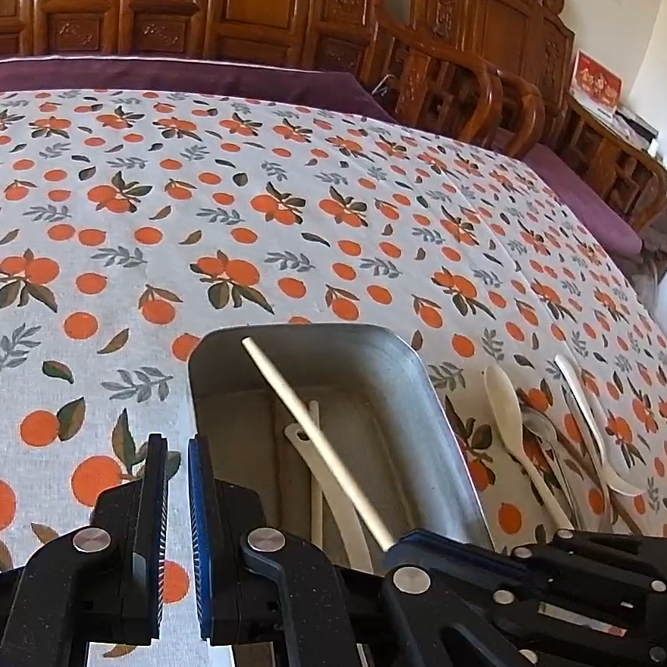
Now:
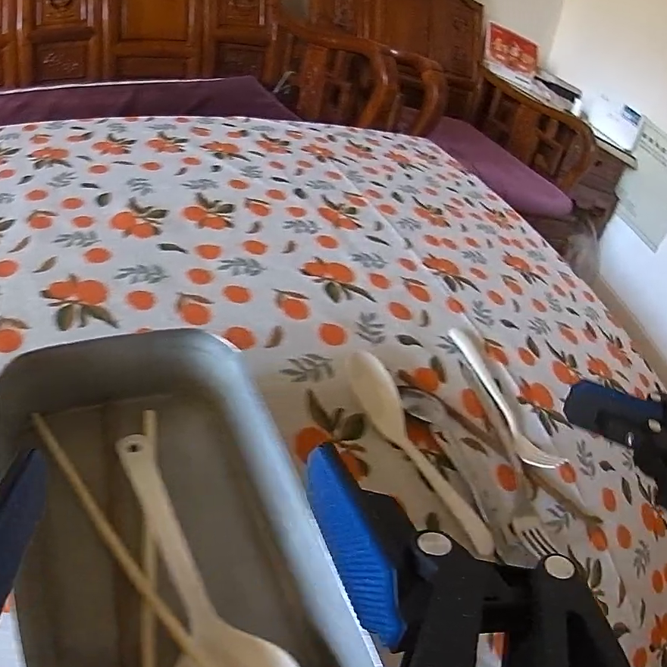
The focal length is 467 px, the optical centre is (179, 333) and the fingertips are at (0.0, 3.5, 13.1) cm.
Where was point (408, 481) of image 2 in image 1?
[524, 494]
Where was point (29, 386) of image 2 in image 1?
[209, 365]
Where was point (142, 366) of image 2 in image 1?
[316, 356]
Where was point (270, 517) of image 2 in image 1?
[426, 516]
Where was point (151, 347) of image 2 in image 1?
[331, 339]
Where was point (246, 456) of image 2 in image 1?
[406, 456]
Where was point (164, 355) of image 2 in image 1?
[340, 348]
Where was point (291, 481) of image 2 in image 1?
[466, 486]
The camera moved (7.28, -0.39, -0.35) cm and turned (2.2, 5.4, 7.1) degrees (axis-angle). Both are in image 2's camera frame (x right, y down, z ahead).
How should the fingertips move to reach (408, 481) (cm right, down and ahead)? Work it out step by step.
Match in image 1: (524, 494)
Lens distortion: too large to triangulate
Depth by eye: about 24.4 cm
Right of the camera: about 13.7 cm
Down from the camera: about 8.9 cm
Offset = (right, down, depth) - fingertips = (13.7, 8.9, 24.4) - (0.0, 3.5, 13.1) = (13.7, 5.4, 11.3) cm
Between the fingers? no
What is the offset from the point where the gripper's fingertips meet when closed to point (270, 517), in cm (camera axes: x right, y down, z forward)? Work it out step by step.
Match in image 1: (426, 516)
Lens distortion: too large to triangulate
Depth by eye: about 21.9 cm
Right of the camera: about 4.6 cm
Down from the camera: about 9.3 cm
Offset = (right, down, depth) - fingertips = (4.6, 9.3, 21.9) - (0.0, 3.5, 13.1) = (4.6, 5.8, 8.8) cm
Between the fingers? no
